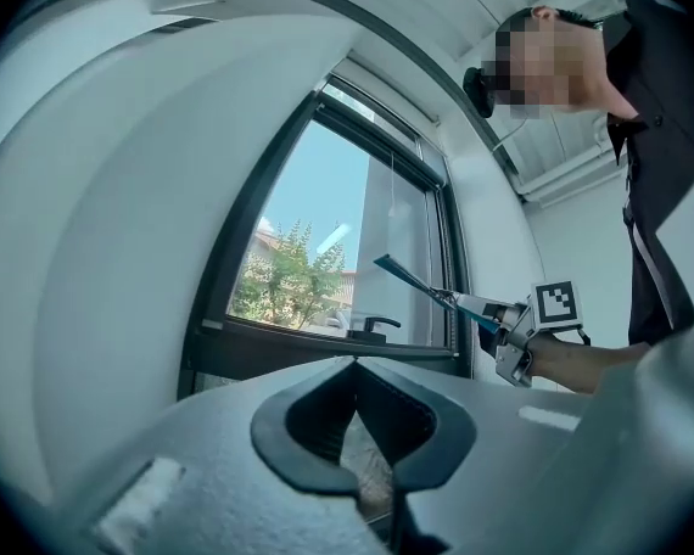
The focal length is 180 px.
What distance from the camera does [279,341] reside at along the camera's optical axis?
1.019 feet

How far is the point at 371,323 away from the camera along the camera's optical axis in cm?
46.2

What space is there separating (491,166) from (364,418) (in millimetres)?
998

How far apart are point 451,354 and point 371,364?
23.18 inches

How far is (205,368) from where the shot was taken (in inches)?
9.56

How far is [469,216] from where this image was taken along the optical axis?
2.236ft

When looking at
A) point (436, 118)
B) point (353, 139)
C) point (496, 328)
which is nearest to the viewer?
point (496, 328)

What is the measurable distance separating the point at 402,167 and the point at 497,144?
4.273 ft

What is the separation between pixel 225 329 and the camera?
0.876ft

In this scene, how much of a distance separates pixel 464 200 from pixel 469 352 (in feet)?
2.148

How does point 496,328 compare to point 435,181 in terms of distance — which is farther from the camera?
point 435,181

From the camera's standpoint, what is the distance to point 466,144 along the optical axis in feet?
2.425

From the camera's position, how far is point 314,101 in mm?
481

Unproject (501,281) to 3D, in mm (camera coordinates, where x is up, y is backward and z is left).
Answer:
(-20, -515, -525)

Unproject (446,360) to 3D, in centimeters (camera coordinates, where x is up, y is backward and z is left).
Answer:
(-27.5, -52.7, -32.0)

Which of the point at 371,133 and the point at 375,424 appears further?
the point at 371,133

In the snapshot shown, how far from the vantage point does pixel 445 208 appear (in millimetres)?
738

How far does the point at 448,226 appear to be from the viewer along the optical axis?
708 millimetres

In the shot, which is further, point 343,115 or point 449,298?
point 343,115

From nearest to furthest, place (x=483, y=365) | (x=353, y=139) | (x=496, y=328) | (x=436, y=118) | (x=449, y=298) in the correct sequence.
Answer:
(x=496, y=328), (x=449, y=298), (x=483, y=365), (x=353, y=139), (x=436, y=118)

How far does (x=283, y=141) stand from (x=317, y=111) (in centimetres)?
28.8

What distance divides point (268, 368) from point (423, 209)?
922 mm

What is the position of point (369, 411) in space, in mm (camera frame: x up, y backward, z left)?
(-75, -90, -12)
